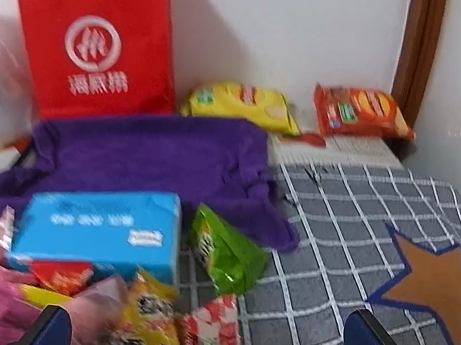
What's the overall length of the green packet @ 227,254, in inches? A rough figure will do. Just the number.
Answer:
3
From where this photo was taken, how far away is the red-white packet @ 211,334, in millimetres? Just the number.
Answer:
236
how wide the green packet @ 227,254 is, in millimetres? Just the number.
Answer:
46
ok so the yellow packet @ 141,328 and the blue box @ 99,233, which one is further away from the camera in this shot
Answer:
blue box
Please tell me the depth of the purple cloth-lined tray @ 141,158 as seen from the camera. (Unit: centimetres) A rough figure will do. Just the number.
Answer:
45
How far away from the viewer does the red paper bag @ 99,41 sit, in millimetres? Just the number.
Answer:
412
